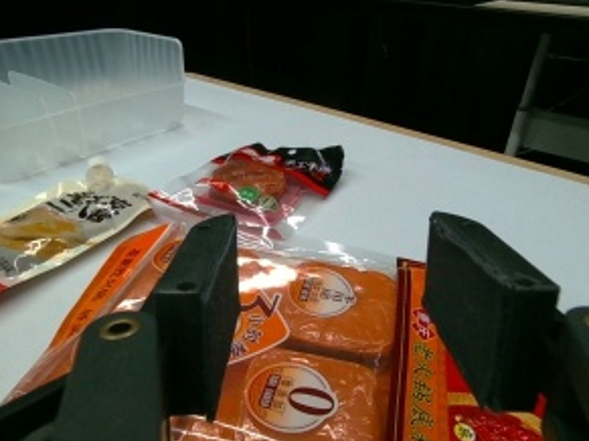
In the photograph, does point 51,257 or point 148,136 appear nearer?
point 51,257

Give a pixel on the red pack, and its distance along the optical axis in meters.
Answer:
(434, 397), 0.192 meters

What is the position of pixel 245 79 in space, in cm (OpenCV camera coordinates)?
(-19.2, -55.6, 172.8)

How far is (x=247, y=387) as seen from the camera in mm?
185

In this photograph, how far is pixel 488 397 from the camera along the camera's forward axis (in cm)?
7.7

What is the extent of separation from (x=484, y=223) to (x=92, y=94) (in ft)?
1.544

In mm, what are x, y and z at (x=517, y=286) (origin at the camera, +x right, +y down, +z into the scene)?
(36, 11, 71)

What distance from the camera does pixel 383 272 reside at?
0.857ft

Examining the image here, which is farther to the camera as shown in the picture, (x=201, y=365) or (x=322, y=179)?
(x=322, y=179)

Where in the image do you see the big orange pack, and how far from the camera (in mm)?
[312, 344], 209 mm

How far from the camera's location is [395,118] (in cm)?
220.1

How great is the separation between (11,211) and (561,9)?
4.315 ft

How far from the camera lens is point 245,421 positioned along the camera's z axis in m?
0.173

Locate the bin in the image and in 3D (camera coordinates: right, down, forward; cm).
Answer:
[51,98], at (-22.8, -11.5, 40.9)

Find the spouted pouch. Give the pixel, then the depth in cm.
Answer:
(29, 237), 27.7 cm

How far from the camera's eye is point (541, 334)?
7.1 centimetres

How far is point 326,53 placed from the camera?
171.8 centimetres

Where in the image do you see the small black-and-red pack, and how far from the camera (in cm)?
(260, 185), 35.2 cm

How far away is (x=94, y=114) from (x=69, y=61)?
143 millimetres

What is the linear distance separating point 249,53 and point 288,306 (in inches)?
63.11

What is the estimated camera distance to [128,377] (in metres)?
0.056
